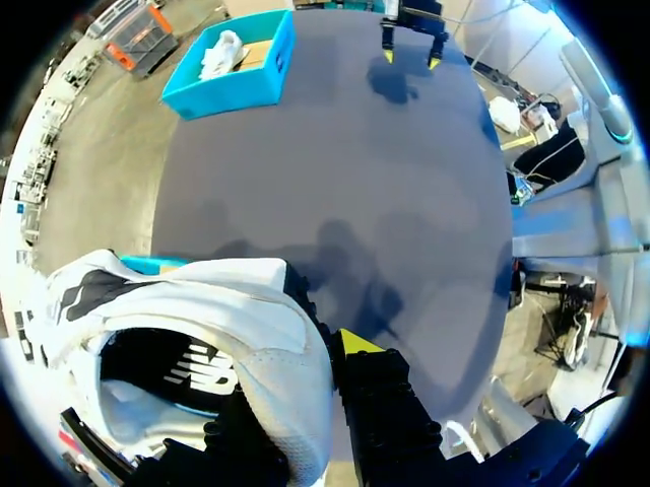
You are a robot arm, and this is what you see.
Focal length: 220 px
Q: So how far away from us is point (307,266) in this picture? No need to be exact. Don't use digits.
A: Forty-three centimetres
Q: Between point (260,147) and point (442,129), what's the distance? No need to be exact. Don't use digits.
A: Forty-six centimetres
Q: Depth of point (260,147) from the viewer? No need to be exact. Don't use digits.
A: Forty-five centimetres
Q: What distance separates point (322,164) from the camera? No need to be exact. Don't use digits.
A: Forty-four centimetres
